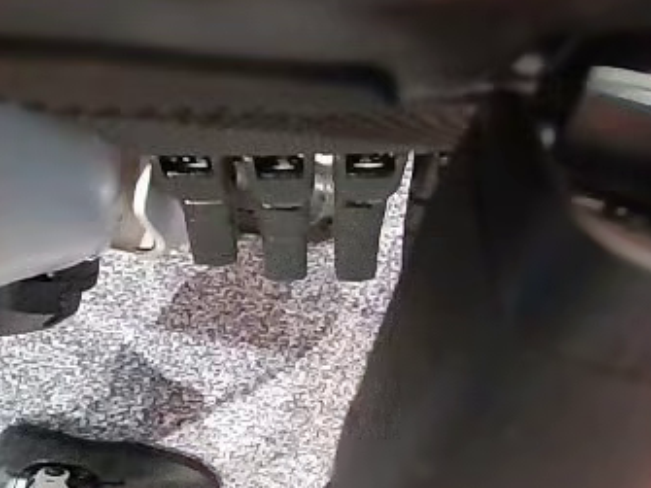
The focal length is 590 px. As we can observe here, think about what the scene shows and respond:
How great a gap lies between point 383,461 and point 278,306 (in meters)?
0.480

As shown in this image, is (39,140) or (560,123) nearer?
(560,123)

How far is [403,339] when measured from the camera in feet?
0.245

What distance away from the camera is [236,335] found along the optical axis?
1.798ft

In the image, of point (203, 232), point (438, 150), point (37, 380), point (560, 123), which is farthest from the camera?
point (37, 380)

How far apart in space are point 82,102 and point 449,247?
0.143ft

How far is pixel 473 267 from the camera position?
0.201 ft

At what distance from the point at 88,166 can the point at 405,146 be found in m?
0.049

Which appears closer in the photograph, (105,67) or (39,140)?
(105,67)

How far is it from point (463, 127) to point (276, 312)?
492 millimetres

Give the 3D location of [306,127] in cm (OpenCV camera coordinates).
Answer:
(-0.2, -1.4, 7.5)

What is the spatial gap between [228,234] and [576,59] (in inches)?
4.01

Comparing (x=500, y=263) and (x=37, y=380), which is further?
(x=37, y=380)

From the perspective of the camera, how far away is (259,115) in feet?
0.232

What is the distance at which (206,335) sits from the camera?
54.4cm

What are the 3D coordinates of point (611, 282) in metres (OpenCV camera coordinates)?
(0.024, 0.003, 0.051)

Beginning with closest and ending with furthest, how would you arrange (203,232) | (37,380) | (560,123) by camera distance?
(560,123) < (203,232) < (37,380)

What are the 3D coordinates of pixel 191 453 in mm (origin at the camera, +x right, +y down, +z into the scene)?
(-129, 204, 547)

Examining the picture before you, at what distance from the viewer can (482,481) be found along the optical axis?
0.208 ft

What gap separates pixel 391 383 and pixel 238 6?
0.048 m

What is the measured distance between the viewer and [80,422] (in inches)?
20.96

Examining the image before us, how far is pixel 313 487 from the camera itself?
577 millimetres

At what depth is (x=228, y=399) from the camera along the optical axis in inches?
21.74
